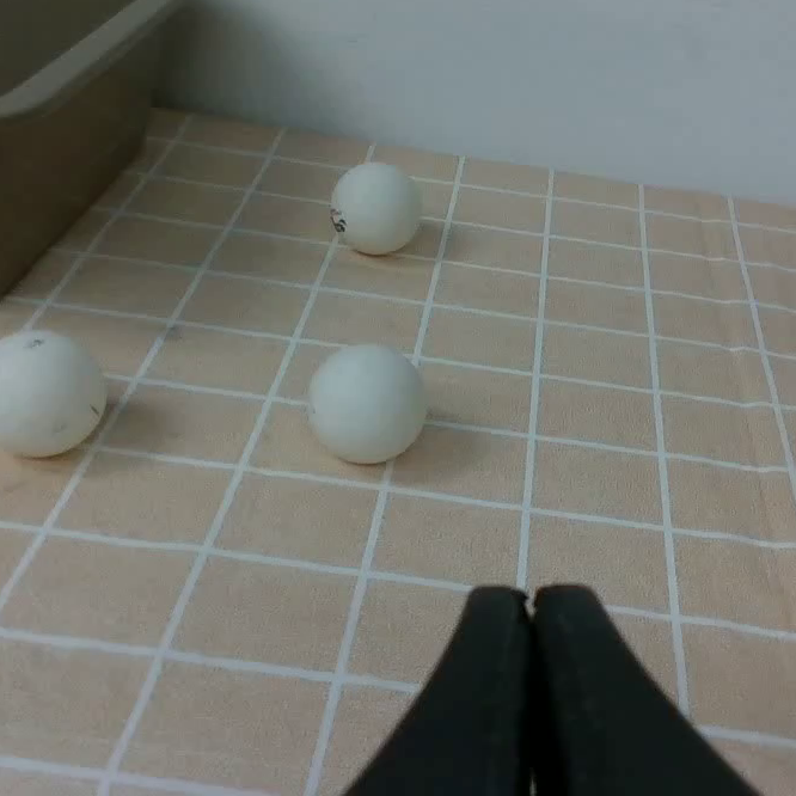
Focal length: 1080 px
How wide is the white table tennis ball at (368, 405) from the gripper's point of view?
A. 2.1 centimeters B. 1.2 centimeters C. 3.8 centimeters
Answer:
C.
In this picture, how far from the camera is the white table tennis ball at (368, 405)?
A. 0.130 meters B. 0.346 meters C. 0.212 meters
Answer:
B.
